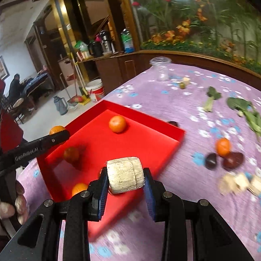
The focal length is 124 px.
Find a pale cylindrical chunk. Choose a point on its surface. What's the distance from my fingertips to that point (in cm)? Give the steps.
Where the fingertips would meet: at (125, 172), depth ≈ 12.9 cm
Pale cylindrical chunk: at (125, 175), depth ≈ 10.1 cm
Forward = object depth − fingertip depth = 10.1 − 12.9 = -2.8 cm
Right of the fingertips ≈ 0.0 cm
Down from the fingertips ≈ -0.5 cm
Straight-line distance = √(forward² + right² + down²) = √((-2.8)² + 0.0² + (-0.5)²) = 2.8 cm
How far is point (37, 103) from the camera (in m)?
2.981
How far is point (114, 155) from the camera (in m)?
0.234
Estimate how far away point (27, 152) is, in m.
0.108
